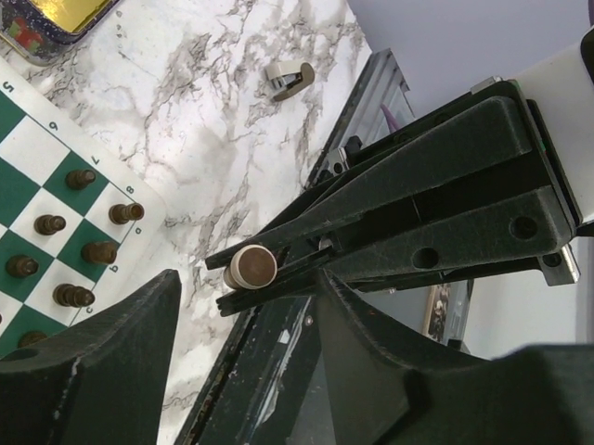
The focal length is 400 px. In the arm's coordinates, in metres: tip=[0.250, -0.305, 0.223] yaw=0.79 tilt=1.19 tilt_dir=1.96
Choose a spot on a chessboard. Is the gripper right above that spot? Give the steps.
Chessboard: pixel (18, 218)
Where the gripper would land: (246, 278)
Error right in the picture ≈ -0.028 m
Error up in the picture ≈ 0.044 m
Picture right, in the arm's axes = (cos(yaw), sin(yaw)) = (cos(0.79), sin(0.79)) = (0.704, 0.710)
Picture up, in the arm's axes = (-sin(yaw), cos(yaw)) = (-0.710, 0.704)
Move = error right × picture right + error up × picture up = -0.028 × (0.704, 0.710) + 0.044 × (-0.710, 0.704) = (-0.051, 0.011) m
Target = tip + move = (0.250, -0.305) + (-0.051, 0.011) = (0.199, -0.294) m
Length of the move = √((-0.051)² + 0.011²) = 0.052 m
Lined up (within 0.02 m)? 0.052 ≥ 0.02, so no
